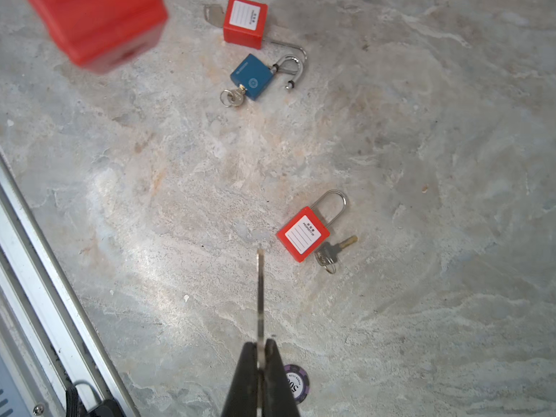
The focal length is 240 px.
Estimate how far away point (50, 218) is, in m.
0.278
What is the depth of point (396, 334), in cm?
28.1
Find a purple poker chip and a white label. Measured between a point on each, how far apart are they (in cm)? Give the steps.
Purple poker chip: at (298, 377), depth ≈ 27.2 cm
White label: at (302, 233), depth ≈ 26.4 cm
Gap in the image plane ≈ 14.9 cm
Depth gap = 27.2 - 26.4 = 0.8 cm
Total distance = √(gap in the image plane² + depth gap²) = √(14.9² + 0.8²) = 14.9 cm
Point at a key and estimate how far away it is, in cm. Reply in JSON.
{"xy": [327, 253], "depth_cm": 28.1}
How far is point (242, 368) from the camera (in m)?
0.076
